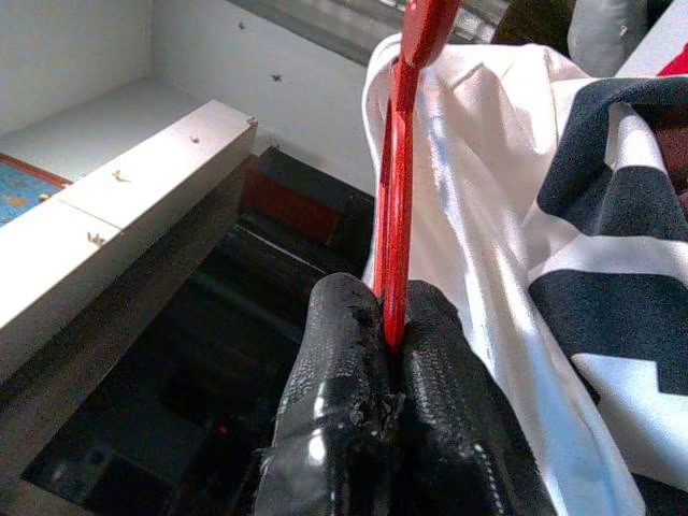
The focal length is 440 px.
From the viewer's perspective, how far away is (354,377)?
6.0cm

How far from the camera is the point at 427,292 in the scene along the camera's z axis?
0.272 feet

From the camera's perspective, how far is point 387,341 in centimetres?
7.2

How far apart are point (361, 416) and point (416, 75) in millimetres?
59

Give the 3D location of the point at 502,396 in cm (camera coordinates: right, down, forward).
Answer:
(2.4, 2.0, 6.4)

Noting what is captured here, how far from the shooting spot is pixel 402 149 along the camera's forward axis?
7.7cm

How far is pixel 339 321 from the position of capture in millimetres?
70

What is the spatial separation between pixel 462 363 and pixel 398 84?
51 mm

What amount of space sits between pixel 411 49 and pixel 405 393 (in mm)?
57

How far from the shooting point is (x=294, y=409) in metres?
0.061

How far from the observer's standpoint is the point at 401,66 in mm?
79

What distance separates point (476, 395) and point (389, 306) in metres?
0.020

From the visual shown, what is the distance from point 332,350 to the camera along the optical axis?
6.5 cm

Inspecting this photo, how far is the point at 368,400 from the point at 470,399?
14mm

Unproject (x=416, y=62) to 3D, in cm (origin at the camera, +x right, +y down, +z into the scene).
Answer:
(1.3, -3.4, 7.5)

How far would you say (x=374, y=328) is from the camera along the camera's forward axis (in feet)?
0.233

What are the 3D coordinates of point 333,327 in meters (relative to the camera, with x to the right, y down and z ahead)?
(-0.001, 0.011, 0.069)
